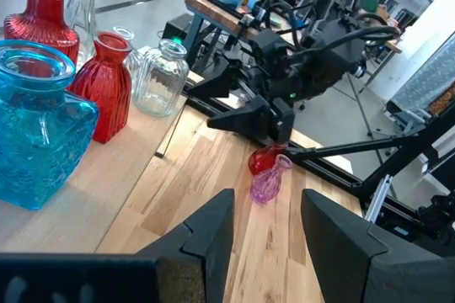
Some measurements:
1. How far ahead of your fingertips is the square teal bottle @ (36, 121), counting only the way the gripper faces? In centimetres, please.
8.0
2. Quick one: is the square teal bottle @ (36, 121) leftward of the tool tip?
Yes.
